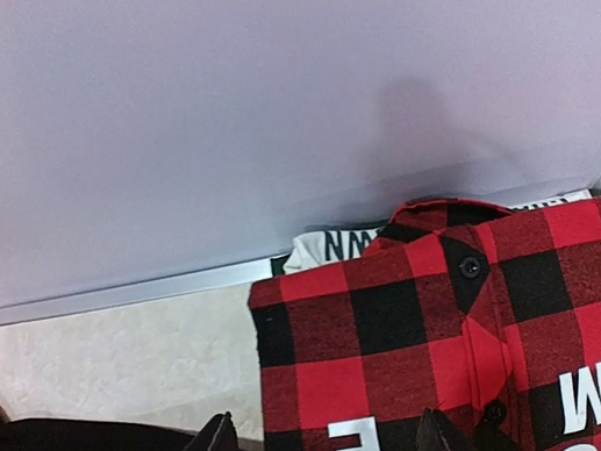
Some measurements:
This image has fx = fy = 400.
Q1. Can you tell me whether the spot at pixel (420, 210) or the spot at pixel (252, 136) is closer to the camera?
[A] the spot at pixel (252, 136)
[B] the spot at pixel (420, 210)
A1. [A] the spot at pixel (252, 136)

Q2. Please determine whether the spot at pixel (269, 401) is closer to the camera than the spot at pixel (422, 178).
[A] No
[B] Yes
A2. [B] Yes

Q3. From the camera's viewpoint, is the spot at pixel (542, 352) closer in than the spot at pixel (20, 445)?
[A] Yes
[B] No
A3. [A] Yes

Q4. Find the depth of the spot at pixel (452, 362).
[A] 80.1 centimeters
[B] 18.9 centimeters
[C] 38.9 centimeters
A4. [B] 18.9 centimeters

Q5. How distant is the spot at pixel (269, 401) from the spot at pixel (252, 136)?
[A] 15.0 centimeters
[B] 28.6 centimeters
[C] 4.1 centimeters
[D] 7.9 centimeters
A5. [A] 15.0 centimeters

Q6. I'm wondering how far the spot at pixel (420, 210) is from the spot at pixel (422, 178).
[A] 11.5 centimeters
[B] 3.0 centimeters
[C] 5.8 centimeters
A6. [B] 3.0 centimeters

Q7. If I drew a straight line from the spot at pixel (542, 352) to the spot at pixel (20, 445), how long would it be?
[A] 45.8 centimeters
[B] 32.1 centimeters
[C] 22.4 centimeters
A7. [A] 45.8 centimeters

